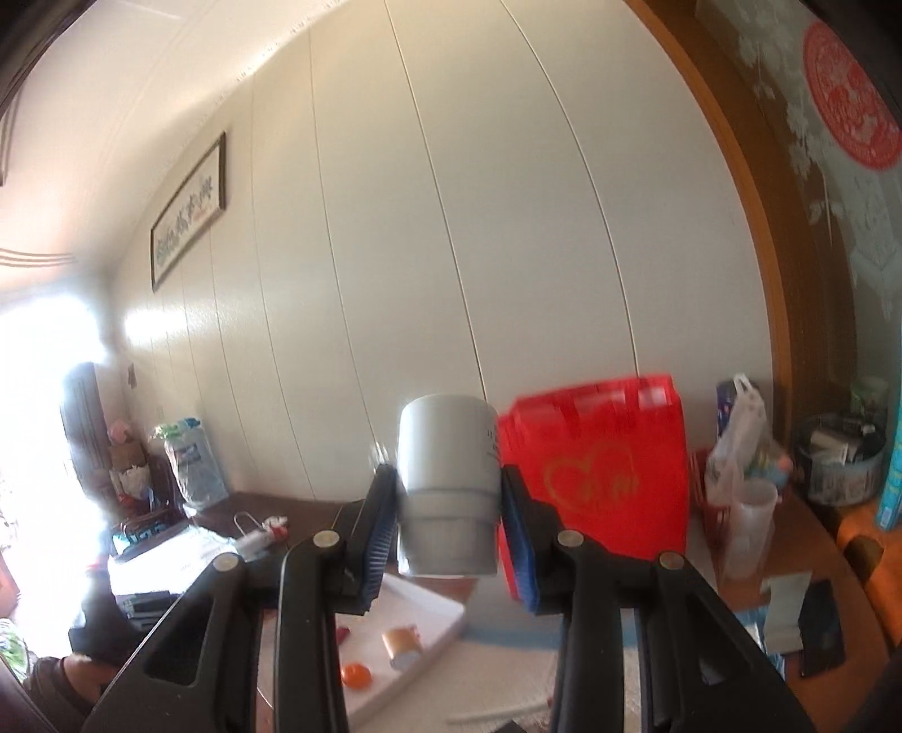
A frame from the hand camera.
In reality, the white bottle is 31 mm wide.
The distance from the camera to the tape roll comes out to 354 mm.
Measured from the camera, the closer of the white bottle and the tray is the white bottle.
